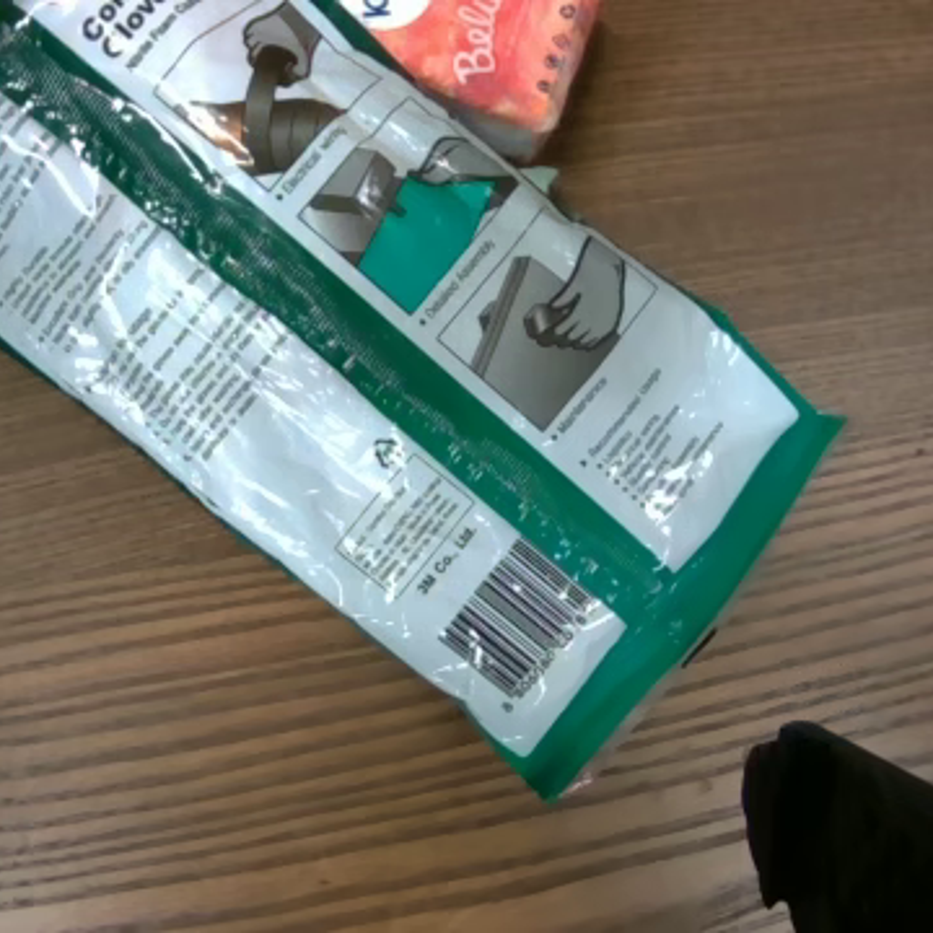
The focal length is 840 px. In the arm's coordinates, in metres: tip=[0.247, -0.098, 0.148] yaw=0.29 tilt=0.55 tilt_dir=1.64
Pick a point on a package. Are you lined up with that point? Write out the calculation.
Package: at (496, 436)
Where the gripper would land: (293, 619)
Offset right in the picture ≈ 0.051 m
Offset up in the picture ≈ 0.053 m
Picture right, in the arm's axes = (cos(yaw), sin(yaw)) = (cos(0.29), sin(0.29)) = (0.958, 0.286)
Picture up, in the arm's axes = (-sin(yaw), cos(yaw)) = (-0.286, 0.958)
Move = offset right × picture right + offset up × picture up = 0.051 × (0.958, 0.286) + 0.053 × (-0.286, 0.958) = (0.034, 0.065) m
Target = tip + move = (0.247, -0.098) + (0.034, 0.065) = (0.281, -0.033) m
Distance to move = √(0.034² + 0.065²) = 0.073 m
Lined up (within 0.02 m)? 0.073 ≥ 0.02, so no
